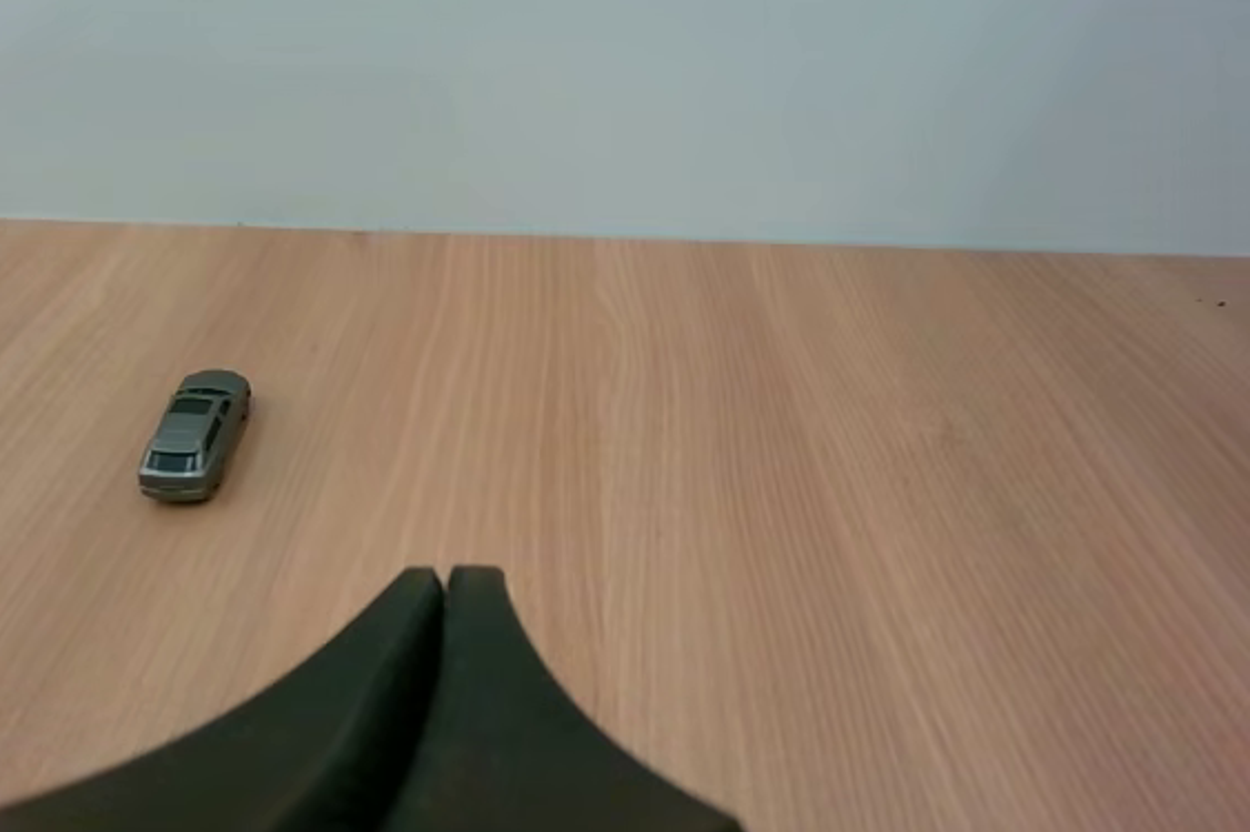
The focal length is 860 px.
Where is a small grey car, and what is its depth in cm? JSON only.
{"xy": [192, 447], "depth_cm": 30.4}
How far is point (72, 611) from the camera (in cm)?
26.9
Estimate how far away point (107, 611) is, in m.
0.269
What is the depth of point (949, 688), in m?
0.253
